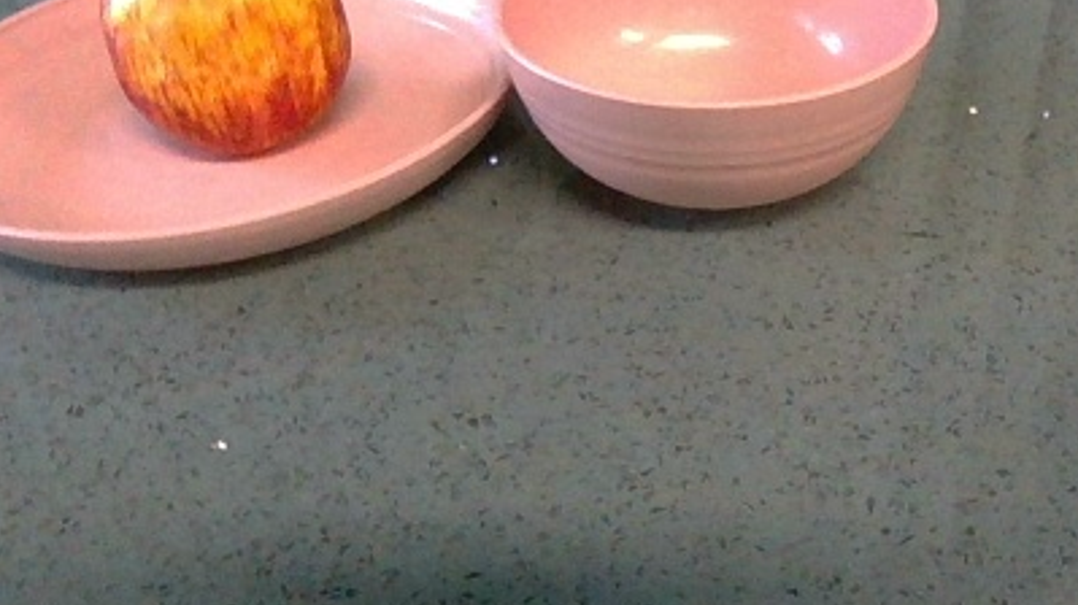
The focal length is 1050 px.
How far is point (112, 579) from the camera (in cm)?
22.2
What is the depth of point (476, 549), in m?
0.23
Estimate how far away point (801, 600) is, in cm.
21.6
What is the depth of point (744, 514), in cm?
23.4
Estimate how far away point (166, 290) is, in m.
0.30
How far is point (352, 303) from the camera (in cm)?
29.3
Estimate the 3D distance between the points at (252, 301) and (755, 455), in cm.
14.8
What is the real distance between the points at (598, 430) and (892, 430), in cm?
7.1
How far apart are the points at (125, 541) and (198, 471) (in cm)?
2.1
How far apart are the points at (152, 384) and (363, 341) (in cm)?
5.2
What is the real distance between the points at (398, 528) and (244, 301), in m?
0.10
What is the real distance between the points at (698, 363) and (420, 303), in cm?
8.1
